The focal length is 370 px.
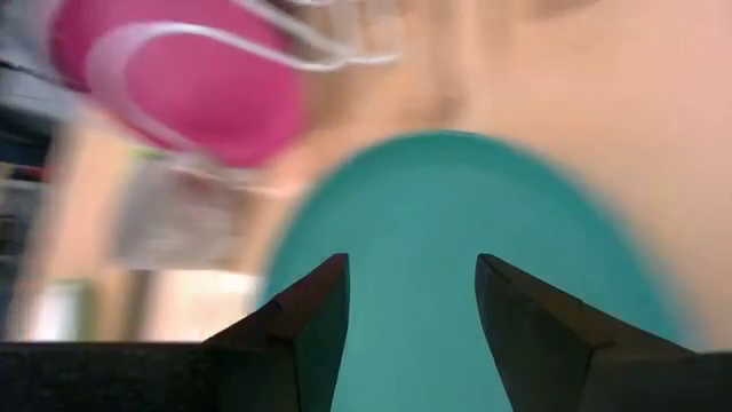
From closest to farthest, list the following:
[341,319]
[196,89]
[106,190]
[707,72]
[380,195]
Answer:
[341,319]
[707,72]
[380,195]
[196,89]
[106,190]

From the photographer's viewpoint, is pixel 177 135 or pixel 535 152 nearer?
pixel 535 152

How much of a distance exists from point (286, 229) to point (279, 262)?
2.6cm

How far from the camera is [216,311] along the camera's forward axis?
381 mm

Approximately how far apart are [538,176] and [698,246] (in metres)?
0.07

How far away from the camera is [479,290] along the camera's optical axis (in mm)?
100

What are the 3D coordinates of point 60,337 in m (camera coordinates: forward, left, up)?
(0.619, 0.523, -0.216)

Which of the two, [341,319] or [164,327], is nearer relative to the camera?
[341,319]

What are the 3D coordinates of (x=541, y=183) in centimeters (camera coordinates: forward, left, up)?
(18.8, -8.8, 1.3)

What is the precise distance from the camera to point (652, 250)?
15.9 centimetres

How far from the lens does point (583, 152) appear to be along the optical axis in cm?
18.5

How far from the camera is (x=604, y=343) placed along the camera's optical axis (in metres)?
0.06

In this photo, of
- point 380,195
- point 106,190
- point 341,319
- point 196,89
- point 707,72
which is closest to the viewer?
point 341,319

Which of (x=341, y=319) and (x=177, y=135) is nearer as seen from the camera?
(x=341, y=319)

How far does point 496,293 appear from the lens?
8.9 centimetres

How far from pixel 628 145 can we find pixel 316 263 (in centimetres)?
20.6

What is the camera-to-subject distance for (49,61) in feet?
0.92

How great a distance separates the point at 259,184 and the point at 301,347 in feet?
1.11

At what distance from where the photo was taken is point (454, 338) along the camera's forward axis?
0.672 feet

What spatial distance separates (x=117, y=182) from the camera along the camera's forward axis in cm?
72.6

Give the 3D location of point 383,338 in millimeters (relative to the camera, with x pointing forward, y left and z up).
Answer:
(235, -9, -82)

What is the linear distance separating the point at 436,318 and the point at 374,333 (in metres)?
0.05

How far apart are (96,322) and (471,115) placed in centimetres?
70.5
